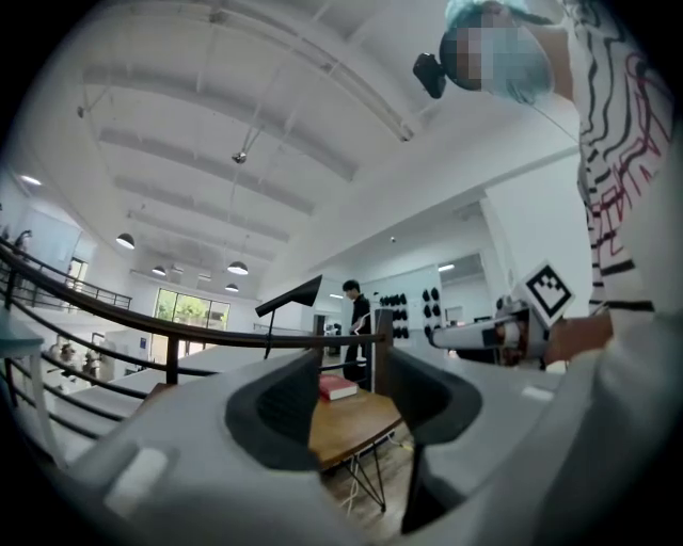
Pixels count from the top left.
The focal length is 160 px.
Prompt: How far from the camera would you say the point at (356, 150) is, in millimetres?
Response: 2408 mm from the camera.

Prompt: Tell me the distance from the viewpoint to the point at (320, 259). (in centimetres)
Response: About 294.6 cm.

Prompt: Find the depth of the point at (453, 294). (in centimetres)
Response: It's 554.4 cm away.

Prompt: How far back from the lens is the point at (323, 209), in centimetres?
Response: The camera is 353.6 cm from the point at (323, 209).

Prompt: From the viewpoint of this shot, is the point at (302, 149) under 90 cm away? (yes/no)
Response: No.

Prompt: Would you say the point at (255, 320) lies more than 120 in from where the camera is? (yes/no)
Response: Yes.

